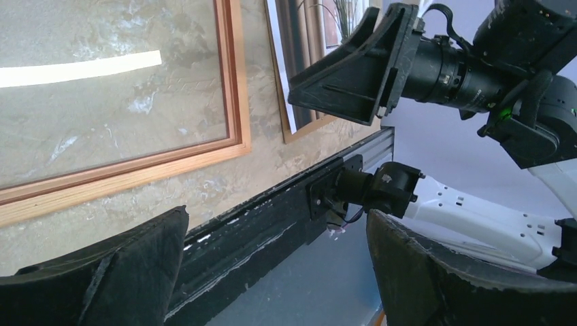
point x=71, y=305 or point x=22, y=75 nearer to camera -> Point x=71, y=305
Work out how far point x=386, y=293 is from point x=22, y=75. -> ~10.3 inches
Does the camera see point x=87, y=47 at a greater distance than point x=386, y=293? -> Yep
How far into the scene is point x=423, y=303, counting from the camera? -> ~3.3 inches
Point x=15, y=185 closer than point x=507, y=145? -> Yep
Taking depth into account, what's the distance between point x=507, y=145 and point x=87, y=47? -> ~15.1 inches
